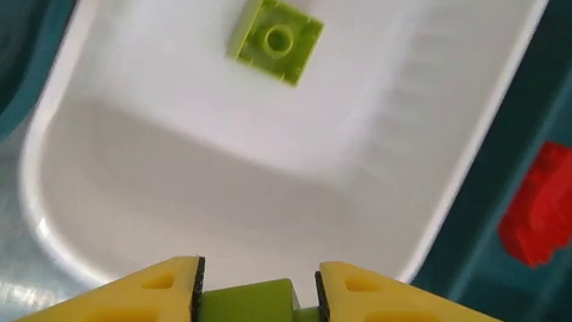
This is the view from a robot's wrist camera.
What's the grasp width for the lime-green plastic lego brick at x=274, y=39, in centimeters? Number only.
3.5
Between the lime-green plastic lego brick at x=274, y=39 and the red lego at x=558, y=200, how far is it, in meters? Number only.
0.192
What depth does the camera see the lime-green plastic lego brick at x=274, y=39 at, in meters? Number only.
0.207
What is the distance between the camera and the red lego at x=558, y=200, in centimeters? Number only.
26.4
